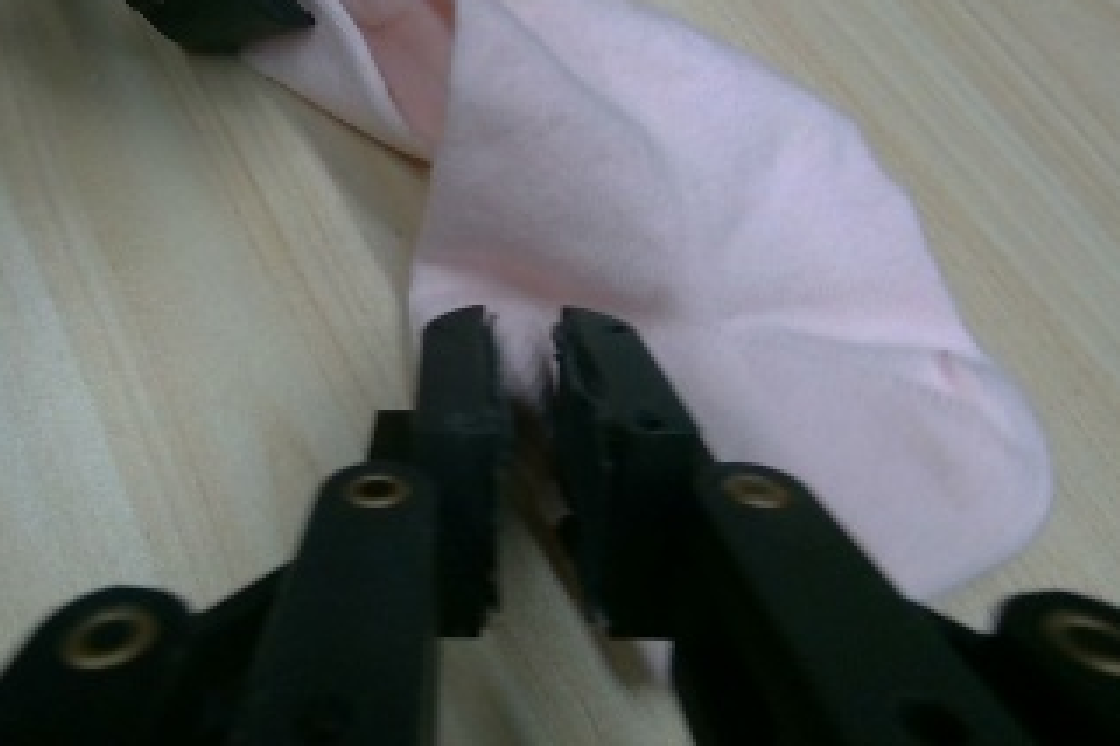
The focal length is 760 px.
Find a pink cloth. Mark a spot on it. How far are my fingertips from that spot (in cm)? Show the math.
Where the fingertips would meet: pixel (517, 369), depth ≈ 11.2 cm
Pink cloth: pixel (663, 194), depth ≈ 9.6 cm
Forward = object depth - fingertip depth = 9.6 - 11.2 = -1.6 cm
Right of the fingertips ≈ 1.7 cm
Down from the fingertips ≈ -2.3 cm
Total distance = sqrt(forward^2 + right^2 + down^2) = sqrt((-1.6)^2 + 1.7^2 + (-2.3)^2) = 3.3 cm
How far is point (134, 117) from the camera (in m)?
0.128
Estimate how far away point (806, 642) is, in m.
0.051
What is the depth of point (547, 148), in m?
0.096
